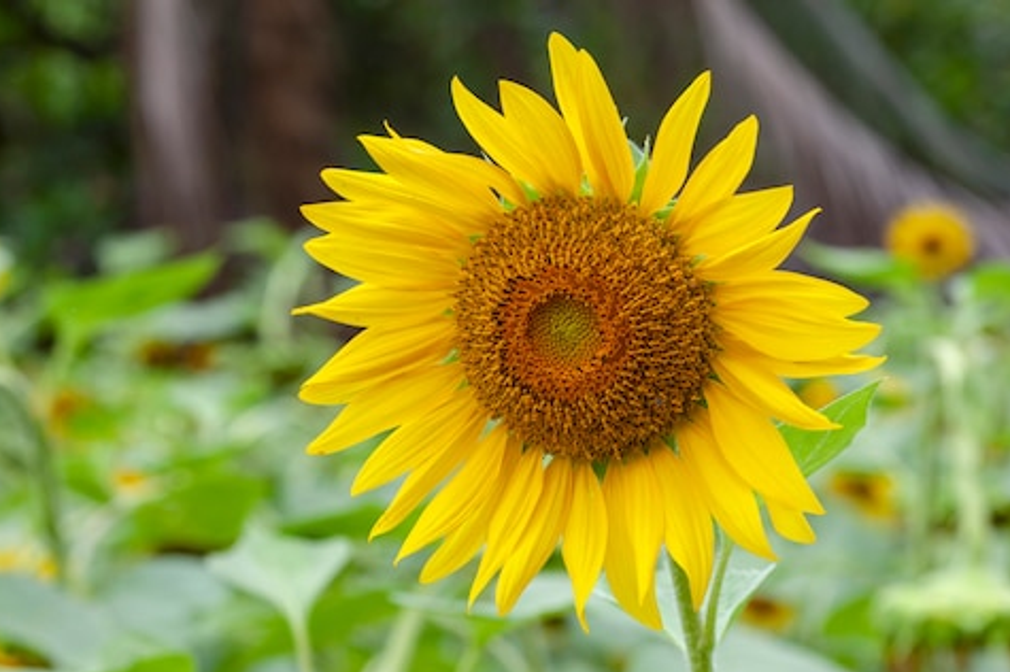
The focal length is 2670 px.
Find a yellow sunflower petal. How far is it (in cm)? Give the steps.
Location: (419, 198)
Edges: (324, 179), (500, 211)
Size in pixels = √((500 − 324)² + (211 − 179)²) = 179 px
Real size ≈ 5.3 cm
Distance from the camera = focal length × real size / size in pixels = 2670 × 5.3 / 179 = 79.1 cm
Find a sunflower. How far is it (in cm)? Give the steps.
Location: (577, 341)
Edges: (330, 171), (811, 528)
Size in pixels = √((811 − 330)² + (528 − 171)²) = 599 px
Real size ≈ 17.8 cm
Distance from the camera = focal length × real size / size in pixels = 2670 × 17.8 / 599 = 79.3 cm
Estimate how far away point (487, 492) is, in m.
0.801
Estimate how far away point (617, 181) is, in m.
0.783
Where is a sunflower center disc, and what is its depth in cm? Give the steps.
Location: (583, 328)
Edges: (500, 220), (668, 437)
Size in pixels = √((668 − 500)² + (437 − 220)²) = 274 px
Real size ≈ 8.2 cm
Distance from the camera = focal length × real size / size in pixels = 2670 × 8.2 / 274 = 79.9 cm
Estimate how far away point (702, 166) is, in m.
0.758
